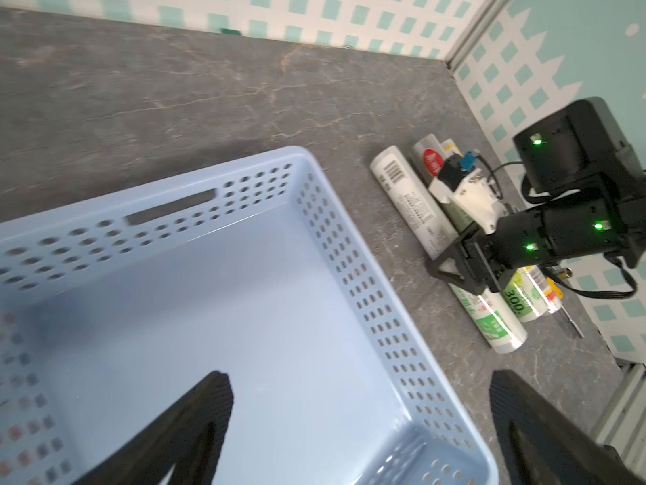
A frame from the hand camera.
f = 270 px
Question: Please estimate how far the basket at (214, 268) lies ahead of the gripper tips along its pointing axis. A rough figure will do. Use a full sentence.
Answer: Counting only the direction the gripper points, the basket at (214, 268) is ahead of the jaw tips by 165 mm.

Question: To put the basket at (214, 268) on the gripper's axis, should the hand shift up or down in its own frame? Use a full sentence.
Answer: In the gripper's frame, the vertical direction toward the basket at (214, 268) is down.

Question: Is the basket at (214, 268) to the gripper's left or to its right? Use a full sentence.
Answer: Aligning the TCP with the basket at (214, 268) requires a shift to the left.

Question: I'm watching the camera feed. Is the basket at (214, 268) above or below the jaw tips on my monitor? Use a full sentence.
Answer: The basket at (214, 268) appears above the jaw tips in the frame.

